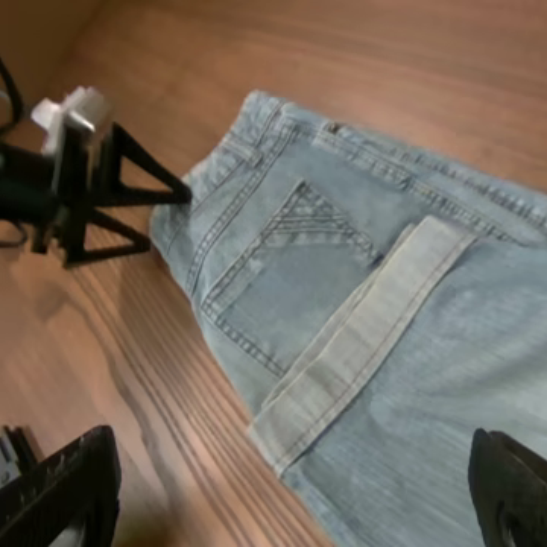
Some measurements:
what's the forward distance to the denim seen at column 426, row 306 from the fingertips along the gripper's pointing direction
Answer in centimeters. roughly 20.5 cm
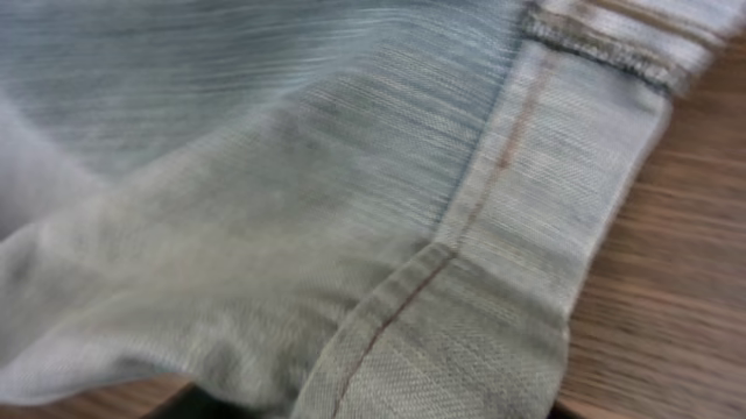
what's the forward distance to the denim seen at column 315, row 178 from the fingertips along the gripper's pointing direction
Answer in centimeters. roughly 3.2 cm
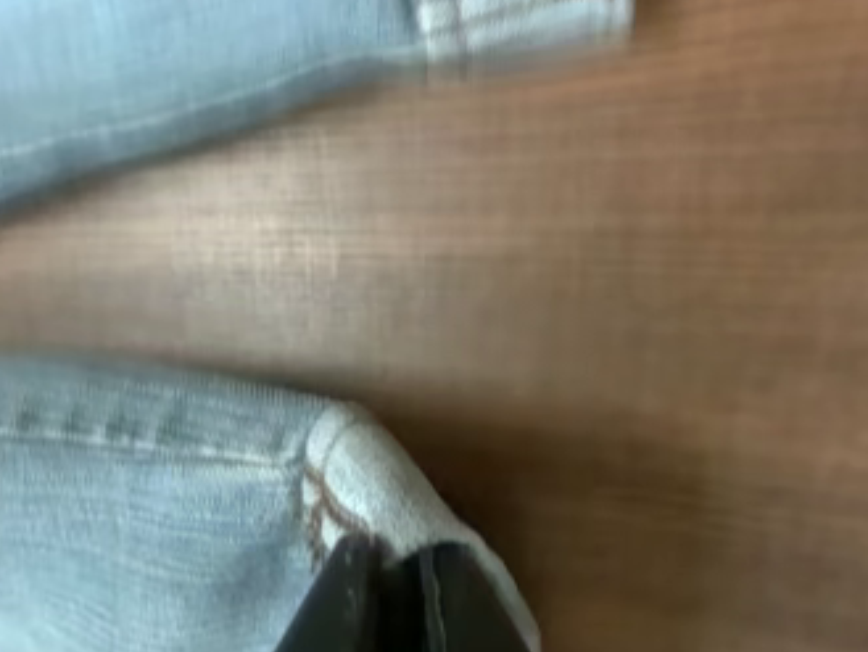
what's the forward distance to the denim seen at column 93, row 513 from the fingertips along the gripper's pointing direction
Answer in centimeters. roughly 5.7 cm
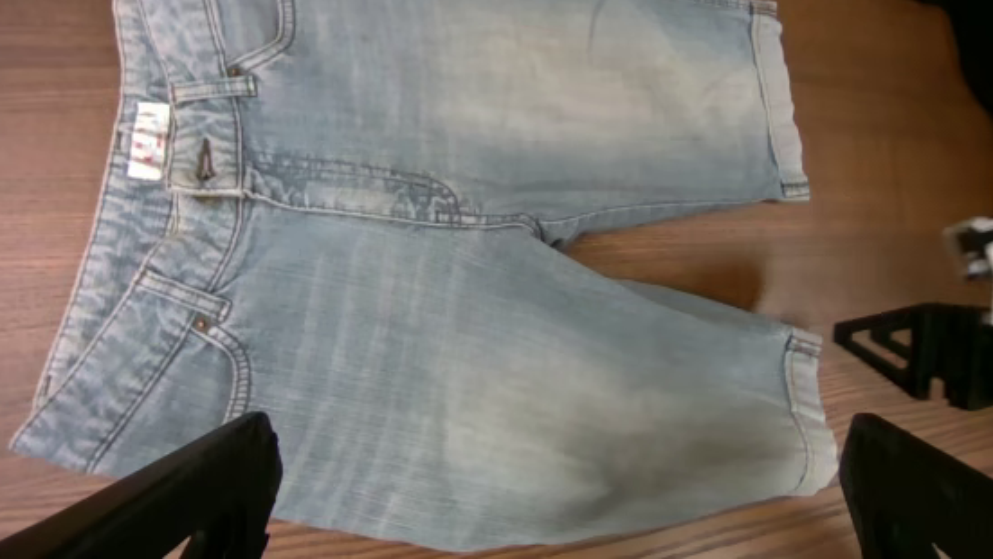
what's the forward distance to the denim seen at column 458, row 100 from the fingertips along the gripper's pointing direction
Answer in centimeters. roughly 37.2 cm
